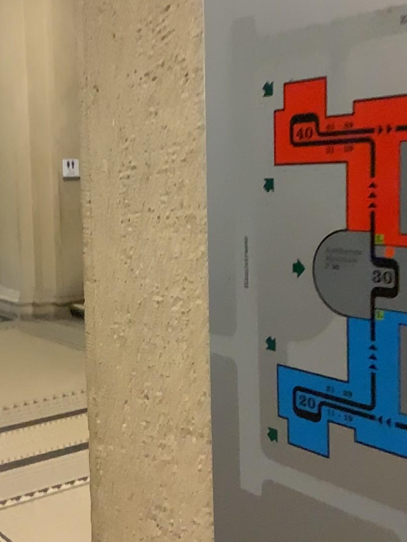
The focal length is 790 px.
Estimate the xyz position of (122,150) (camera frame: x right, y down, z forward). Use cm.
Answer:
(-7, -11, 69)

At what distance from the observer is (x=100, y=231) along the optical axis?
0.73 metres

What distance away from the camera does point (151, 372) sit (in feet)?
2.28

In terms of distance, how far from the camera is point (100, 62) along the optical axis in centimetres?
71

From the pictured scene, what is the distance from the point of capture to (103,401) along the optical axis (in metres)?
0.75

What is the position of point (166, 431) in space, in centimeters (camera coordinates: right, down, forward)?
(-3, 14, 69)

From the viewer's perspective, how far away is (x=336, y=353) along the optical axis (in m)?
0.52

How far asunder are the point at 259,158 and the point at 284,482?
23 cm

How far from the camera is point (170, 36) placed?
625mm

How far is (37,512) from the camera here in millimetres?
3734

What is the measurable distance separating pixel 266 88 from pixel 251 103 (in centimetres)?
2

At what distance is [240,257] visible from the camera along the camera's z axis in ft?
1.88

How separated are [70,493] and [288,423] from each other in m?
3.59

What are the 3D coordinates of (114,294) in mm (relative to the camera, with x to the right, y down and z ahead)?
(-81, 22, 719)

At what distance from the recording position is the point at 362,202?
0.48 meters
